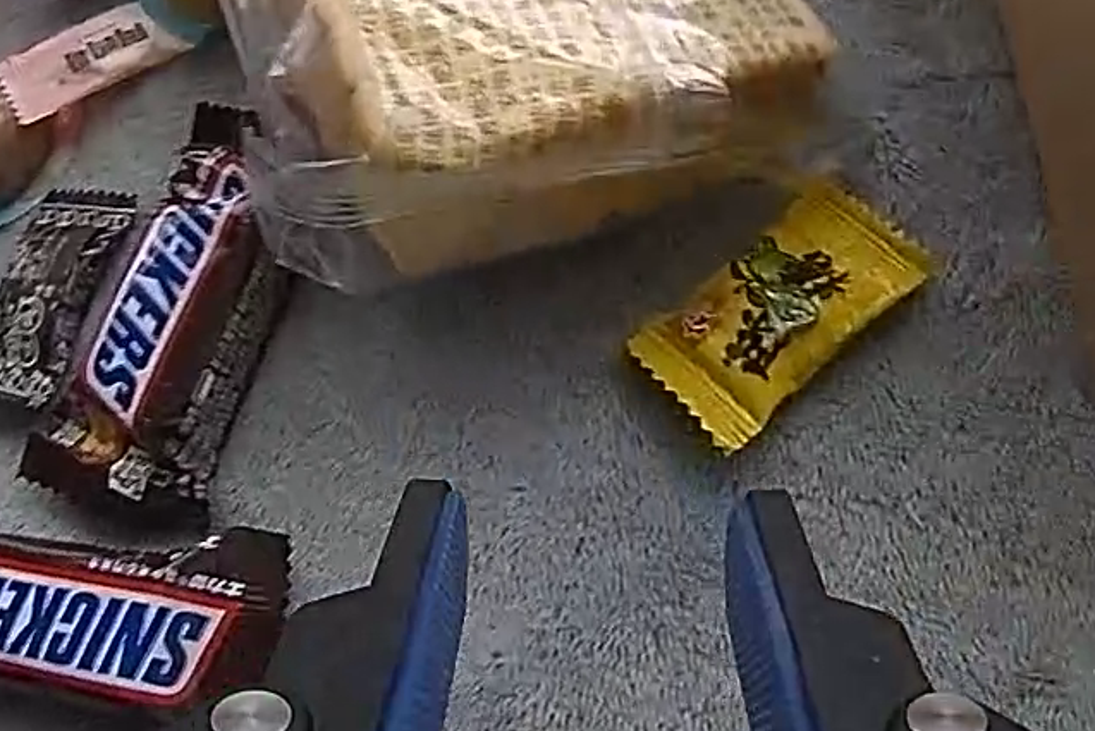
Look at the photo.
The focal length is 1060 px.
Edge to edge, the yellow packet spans 0.9 in.
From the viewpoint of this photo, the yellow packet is 6.6 in away.
